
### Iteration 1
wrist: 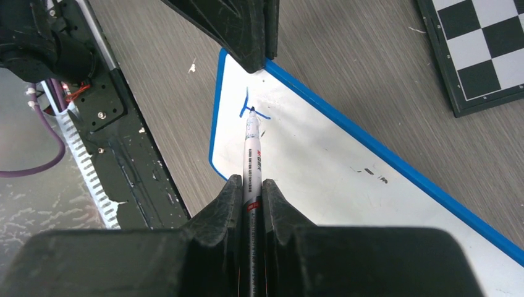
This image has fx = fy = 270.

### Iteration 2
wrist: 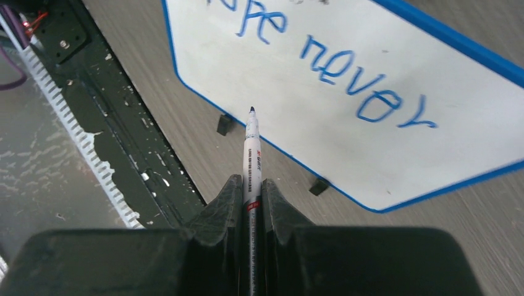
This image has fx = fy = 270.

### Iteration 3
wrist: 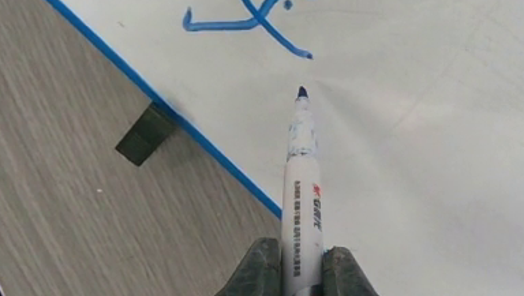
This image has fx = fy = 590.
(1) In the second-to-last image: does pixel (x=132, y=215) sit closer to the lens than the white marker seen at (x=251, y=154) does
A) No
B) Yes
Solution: A) No
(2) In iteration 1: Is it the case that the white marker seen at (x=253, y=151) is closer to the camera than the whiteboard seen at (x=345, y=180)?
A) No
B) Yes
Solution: B) Yes
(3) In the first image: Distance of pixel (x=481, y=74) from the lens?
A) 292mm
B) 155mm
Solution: A) 292mm
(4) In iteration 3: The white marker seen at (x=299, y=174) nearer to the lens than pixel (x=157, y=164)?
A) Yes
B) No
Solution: A) Yes
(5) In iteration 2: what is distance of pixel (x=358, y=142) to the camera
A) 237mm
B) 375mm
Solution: A) 237mm
